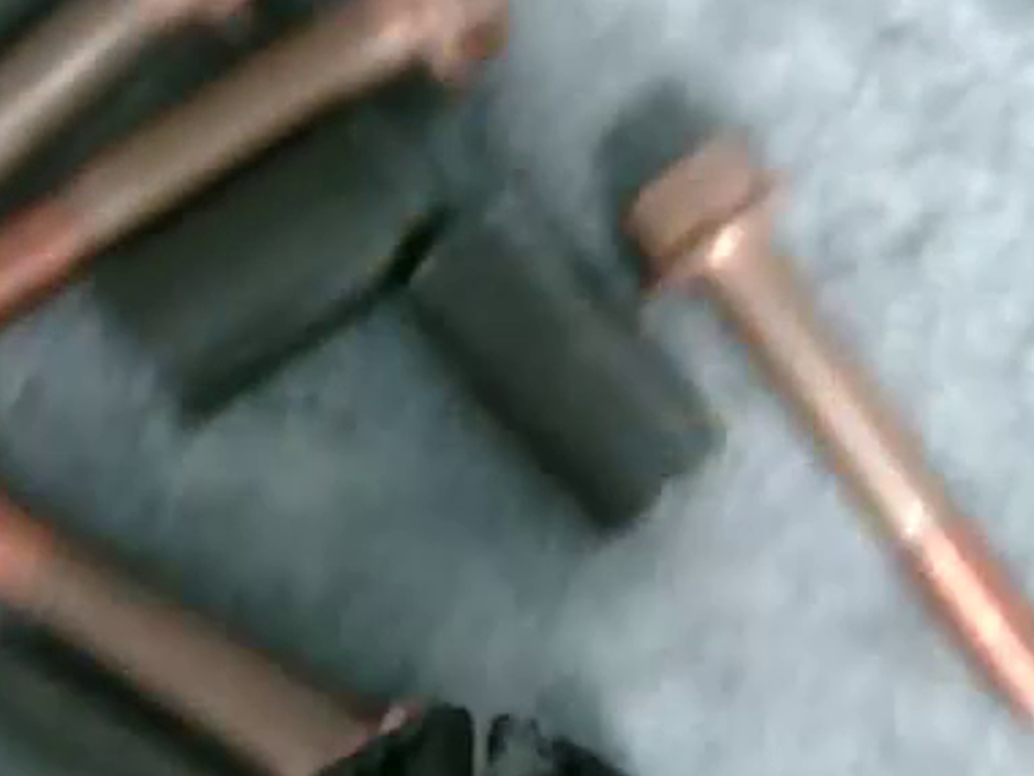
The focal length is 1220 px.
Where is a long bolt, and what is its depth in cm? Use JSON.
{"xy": [703, 216], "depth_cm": 12.4}
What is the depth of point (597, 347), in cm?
12.4
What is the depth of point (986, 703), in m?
0.142
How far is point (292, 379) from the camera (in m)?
0.135
